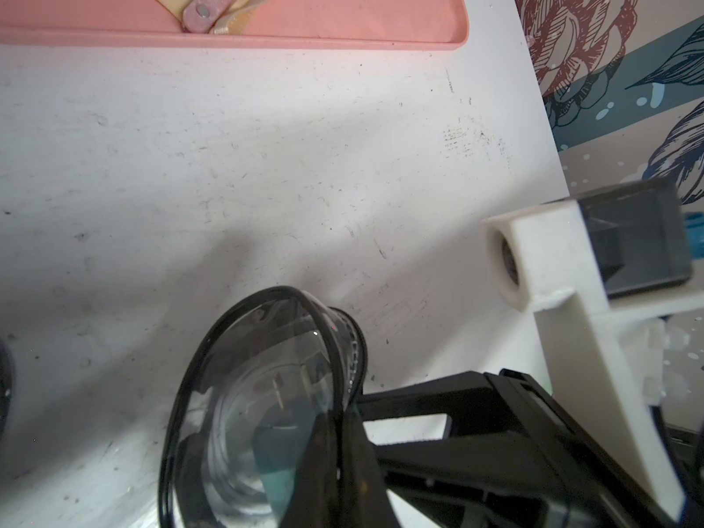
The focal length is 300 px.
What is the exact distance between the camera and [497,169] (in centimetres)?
33.3

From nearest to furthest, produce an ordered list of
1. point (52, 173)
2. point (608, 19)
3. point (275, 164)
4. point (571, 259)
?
point (571, 259), point (52, 173), point (275, 164), point (608, 19)

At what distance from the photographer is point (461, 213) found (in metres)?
0.282

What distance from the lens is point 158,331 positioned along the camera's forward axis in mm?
130

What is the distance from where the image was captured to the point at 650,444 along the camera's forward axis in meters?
0.089

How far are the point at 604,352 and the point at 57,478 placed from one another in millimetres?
191

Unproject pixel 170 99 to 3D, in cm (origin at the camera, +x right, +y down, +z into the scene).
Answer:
(-9.0, -7.7, 14.1)

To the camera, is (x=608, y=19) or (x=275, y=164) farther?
(x=608, y=19)

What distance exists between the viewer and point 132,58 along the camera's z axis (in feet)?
0.436

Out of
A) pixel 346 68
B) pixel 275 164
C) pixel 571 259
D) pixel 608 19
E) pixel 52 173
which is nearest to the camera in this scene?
pixel 571 259

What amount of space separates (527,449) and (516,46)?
1.538ft

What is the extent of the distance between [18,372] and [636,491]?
0.672 ft

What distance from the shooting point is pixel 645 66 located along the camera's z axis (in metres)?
0.406

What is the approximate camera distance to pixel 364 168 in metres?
0.214

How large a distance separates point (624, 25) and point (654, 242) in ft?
1.666

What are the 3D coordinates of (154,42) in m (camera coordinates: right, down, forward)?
(-0.095, -0.100, 0.136)

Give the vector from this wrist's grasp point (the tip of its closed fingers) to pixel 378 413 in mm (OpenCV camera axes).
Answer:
(17, 16, 43)

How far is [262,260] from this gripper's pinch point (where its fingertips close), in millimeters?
94

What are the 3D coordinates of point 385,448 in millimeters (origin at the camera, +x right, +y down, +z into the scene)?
(11, 60, 105)

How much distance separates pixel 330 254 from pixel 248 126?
0.085 metres

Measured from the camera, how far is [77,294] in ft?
0.375

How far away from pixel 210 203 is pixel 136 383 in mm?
84

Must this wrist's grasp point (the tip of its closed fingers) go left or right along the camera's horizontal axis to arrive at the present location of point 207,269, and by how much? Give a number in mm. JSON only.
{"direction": "left", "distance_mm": 67}

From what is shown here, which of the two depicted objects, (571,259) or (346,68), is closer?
(571,259)

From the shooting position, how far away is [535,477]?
8.8cm

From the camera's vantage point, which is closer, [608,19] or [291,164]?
[291,164]

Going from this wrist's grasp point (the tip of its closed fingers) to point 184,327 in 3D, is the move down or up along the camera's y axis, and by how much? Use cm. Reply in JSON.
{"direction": "up", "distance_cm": 2.1}
